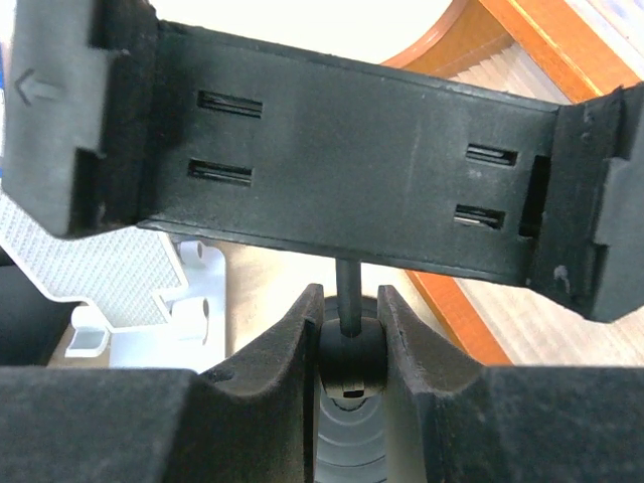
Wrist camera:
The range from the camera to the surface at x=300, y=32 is 34.1cm.
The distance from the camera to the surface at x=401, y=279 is 26.7cm.
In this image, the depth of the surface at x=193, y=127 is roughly 6.9cm.
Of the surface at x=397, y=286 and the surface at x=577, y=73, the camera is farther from the surface at x=397, y=286.
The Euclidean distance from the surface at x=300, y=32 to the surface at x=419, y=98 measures 30.6cm.
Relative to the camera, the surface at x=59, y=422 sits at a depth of 3.3cm.
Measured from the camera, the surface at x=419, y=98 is 6.9cm away.
